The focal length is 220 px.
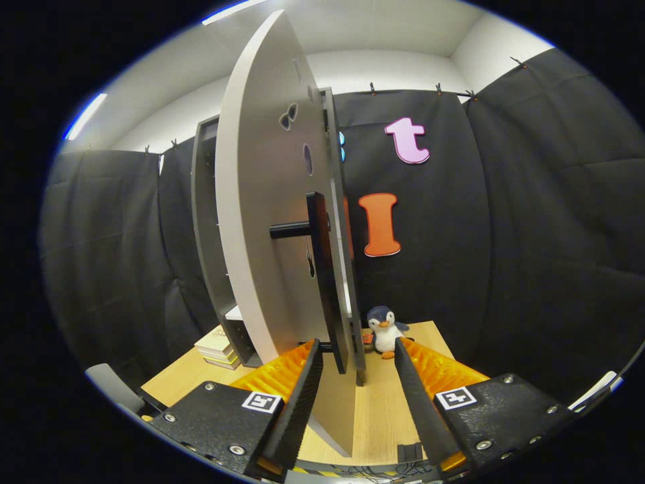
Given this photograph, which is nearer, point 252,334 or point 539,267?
point 252,334

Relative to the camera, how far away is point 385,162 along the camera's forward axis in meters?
1.065

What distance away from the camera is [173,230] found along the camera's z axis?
1.221 metres

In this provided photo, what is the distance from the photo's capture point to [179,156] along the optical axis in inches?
47.86

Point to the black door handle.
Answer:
(319,269)

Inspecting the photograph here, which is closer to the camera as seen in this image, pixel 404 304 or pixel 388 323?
pixel 388 323

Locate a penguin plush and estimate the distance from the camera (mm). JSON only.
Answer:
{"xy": [385, 331], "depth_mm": 667}

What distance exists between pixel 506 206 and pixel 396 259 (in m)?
0.757

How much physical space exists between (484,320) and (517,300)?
31.5cm

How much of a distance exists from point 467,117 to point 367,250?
1.244m

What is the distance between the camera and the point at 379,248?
1.092 meters

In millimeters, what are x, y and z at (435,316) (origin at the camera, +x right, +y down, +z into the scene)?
(651, 505, 1096)

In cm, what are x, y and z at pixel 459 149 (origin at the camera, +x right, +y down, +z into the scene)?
(79.1, -65.7, 102.7)

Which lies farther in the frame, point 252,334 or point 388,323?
point 388,323

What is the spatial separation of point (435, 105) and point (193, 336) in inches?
92.64

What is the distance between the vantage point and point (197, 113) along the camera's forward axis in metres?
1.243

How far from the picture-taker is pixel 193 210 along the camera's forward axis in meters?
0.501

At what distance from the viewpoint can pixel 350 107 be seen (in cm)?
105.0

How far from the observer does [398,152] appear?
1.047 m
